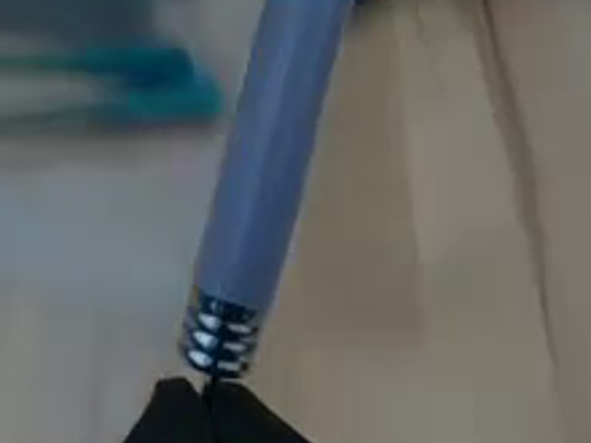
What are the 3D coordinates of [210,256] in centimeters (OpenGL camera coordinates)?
(-1.0, -0.4, -10.5)

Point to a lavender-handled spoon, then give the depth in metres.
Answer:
(286, 87), 0.104 metres

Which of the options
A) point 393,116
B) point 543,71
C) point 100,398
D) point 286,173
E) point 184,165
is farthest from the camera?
point 543,71

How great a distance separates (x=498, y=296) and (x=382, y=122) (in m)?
0.094

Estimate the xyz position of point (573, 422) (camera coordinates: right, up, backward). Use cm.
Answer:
(9.3, -6.9, -31.4)

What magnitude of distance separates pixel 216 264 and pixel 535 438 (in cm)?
23.1

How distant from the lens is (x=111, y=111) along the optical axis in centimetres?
35.4

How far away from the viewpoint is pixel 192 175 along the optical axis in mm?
345

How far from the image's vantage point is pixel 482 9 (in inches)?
18.03

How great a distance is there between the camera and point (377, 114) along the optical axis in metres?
0.393

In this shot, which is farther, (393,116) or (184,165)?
(393,116)

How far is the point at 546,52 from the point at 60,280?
26.5cm

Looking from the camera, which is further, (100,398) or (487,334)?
(487,334)

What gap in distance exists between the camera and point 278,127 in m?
0.104

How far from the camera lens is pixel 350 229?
347 millimetres

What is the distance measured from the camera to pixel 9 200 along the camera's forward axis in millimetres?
319

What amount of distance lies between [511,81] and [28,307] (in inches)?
9.84

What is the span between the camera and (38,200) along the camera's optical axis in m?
0.322
